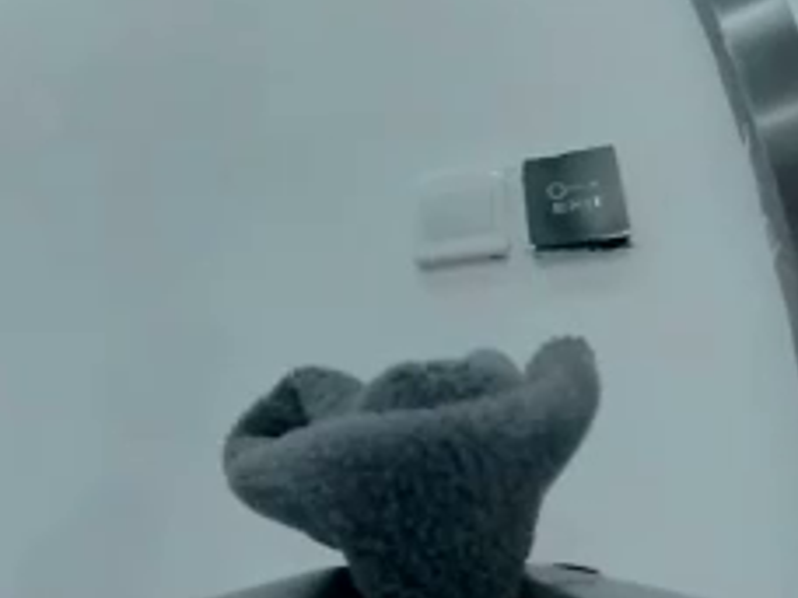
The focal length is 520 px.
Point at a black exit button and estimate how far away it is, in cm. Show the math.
Pixel: (575, 204)
Edges: (525, 206), (623, 195)
Size in pixels = sqrt((623 - 525)**2 + (206 - 195)**2) = 99 px
Real size ~ 8.1 cm
Distance from the camera = focal length * real size / size in pixels = 520 * 8.1 / 99 = 42.5 cm
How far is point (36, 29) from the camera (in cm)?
89.4
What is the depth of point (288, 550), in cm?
41.9
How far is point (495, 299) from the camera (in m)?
0.427
